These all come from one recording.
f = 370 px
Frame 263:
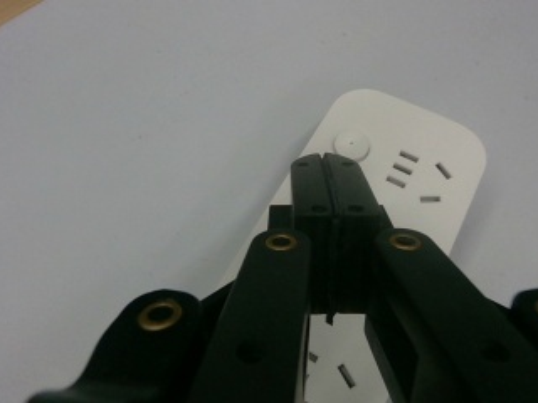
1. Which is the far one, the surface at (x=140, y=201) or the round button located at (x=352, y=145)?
the surface at (x=140, y=201)
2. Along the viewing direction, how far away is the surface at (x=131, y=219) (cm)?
18.6cm
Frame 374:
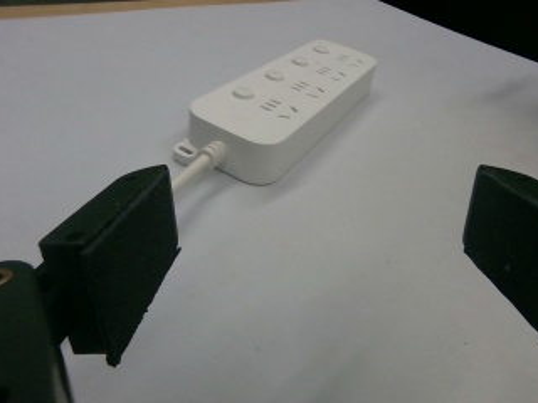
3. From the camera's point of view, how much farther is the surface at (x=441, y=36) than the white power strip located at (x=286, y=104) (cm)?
30.4cm
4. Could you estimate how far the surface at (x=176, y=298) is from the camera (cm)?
16.9cm
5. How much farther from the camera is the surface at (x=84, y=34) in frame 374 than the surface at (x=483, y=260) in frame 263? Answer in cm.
22.7cm
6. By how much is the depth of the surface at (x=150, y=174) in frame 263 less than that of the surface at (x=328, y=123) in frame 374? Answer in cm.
9.0cm
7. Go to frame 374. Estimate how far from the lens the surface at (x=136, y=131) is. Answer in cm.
26.5cm
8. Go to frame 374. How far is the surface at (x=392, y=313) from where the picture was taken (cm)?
17.4cm
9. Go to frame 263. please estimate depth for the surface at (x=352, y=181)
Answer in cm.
9.7cm
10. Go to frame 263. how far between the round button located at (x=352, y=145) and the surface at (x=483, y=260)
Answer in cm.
7.9cm
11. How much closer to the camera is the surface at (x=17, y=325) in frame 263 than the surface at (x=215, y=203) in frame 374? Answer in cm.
4.6cm
